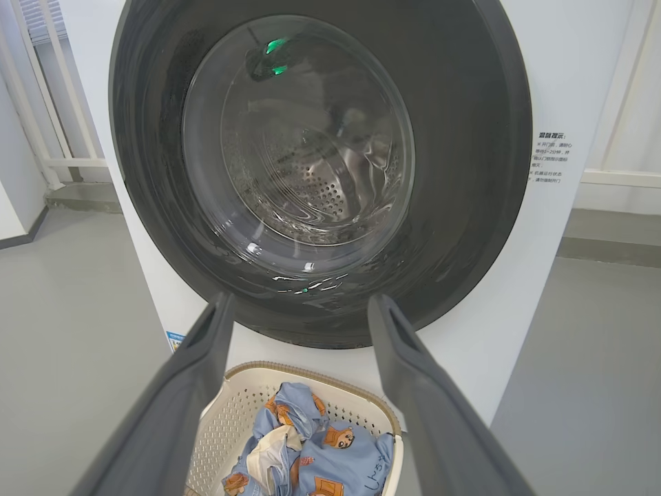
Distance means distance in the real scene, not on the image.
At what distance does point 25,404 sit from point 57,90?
51.88 inches

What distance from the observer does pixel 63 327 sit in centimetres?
78.3

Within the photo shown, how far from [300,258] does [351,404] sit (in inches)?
9.07

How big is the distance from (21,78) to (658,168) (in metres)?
2.21

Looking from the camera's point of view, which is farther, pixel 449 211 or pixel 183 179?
pixel 183 179

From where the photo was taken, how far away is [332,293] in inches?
17.05

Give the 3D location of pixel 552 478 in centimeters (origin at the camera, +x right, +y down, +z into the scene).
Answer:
(32.6, 34.0, 52.4)

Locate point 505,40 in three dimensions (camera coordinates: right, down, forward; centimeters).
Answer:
(12.4, -14.7, 25.2)

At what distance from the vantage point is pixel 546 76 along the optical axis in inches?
11.72

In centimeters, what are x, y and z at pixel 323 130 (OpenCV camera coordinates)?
(-1.0, -13.6, 39.7)

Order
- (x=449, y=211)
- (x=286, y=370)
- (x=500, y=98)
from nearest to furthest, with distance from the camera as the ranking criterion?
(x=500, y=98) < (x=449, y=211) < (x=286, y=370)

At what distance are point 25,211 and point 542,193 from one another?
64.43 inches

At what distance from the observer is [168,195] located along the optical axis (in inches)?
17.22

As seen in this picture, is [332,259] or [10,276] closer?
[332,259]

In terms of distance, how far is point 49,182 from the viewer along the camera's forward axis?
1.37 m

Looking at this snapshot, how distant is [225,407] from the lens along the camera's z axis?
515 millimetres

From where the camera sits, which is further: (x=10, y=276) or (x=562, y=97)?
(x=10, y=276)

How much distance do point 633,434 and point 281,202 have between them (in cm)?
68.4

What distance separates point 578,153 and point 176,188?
44.2cm

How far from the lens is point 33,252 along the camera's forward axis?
1155 millimetres

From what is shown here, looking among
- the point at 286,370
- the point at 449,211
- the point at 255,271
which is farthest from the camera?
the point at 286,370

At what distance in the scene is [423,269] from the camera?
1.206 ft

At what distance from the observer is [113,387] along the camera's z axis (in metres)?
0.63
